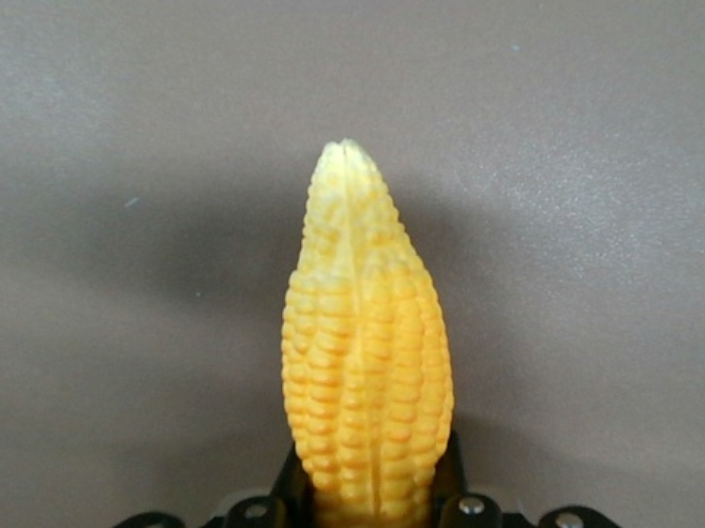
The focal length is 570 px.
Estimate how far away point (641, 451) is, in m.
0.162
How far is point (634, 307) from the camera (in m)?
0.160
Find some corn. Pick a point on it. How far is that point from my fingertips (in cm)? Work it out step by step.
Where the fingertips would meet: pixel (378, 458), depth ~ 16.4 cm
Corn: pixel (369, 397), depth ~ 12.5 cm
Forward = object depth - fingertip depth = 12.5 - 16.4 = -3.9 cm
Right of the fingertips ~ 0.1 cm
Down from the fingertips ~ -2.8 cm
Distance = sqrt(forward**2 + right**2 + down**2) = sqrt((-3.9)**2 + 0.1**2 + (-2.8)**2) = 4.8 cm
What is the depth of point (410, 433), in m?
0.127
